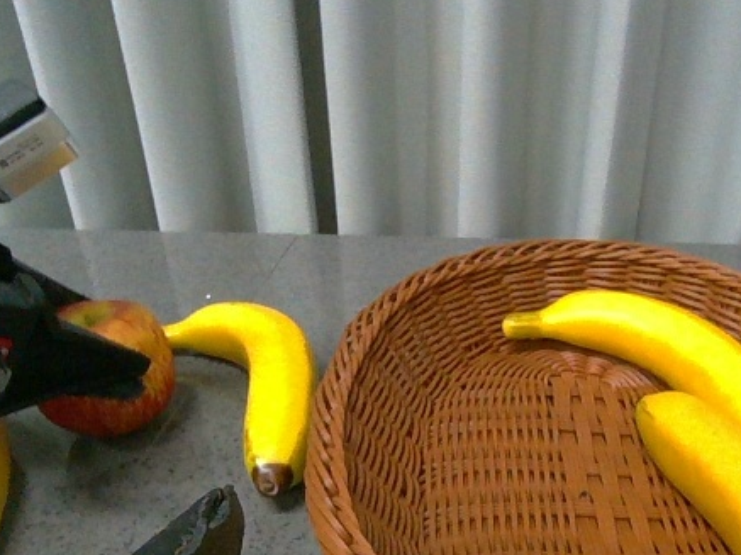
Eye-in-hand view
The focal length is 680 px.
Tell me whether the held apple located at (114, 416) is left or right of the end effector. Left
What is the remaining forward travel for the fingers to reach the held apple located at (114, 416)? Approximately 7.9in
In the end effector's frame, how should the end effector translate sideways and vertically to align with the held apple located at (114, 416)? 6.8in to the left / 5.1in down
